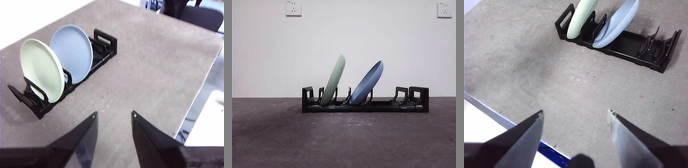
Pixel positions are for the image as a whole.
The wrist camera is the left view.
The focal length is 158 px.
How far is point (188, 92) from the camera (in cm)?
56.2
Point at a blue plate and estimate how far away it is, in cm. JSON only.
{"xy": [73, 52], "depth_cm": 56.0}
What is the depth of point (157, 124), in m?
0.486
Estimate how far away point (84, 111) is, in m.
0.516
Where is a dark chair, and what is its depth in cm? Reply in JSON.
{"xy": [201, 16], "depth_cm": 139.2}
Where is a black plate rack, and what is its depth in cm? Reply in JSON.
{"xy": [105, 40], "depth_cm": 71.8}
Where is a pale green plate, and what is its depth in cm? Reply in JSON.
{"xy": [41, 68], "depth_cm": 51.4}
